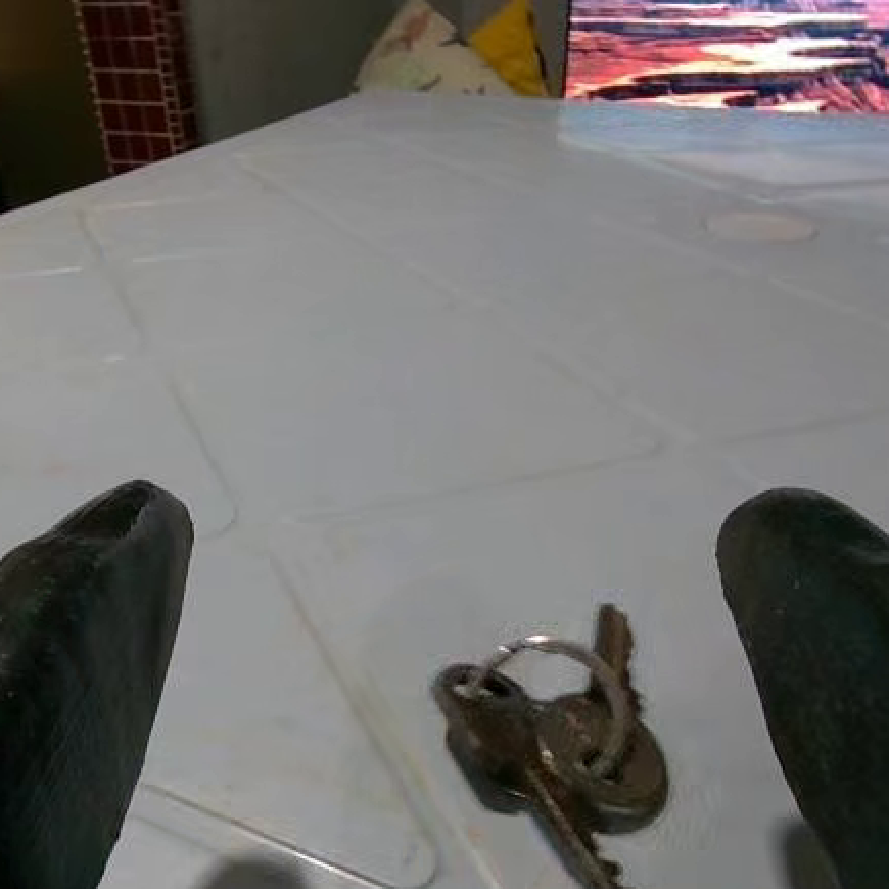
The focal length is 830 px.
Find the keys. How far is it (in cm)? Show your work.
Pixel: (558, 746)
Endpoints: (496, 811), (666, 766)
Span in pixels = √((666 - 496)² + (811 - 766)²) = 176 px
Real span ≈ 2.8 cm
Distance from the camera = focal length × real span / span in pixels = 830 × 2.8 / 176 = 13.2 cm
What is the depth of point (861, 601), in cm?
7.4
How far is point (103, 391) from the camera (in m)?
0.255
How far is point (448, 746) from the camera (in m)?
0.136
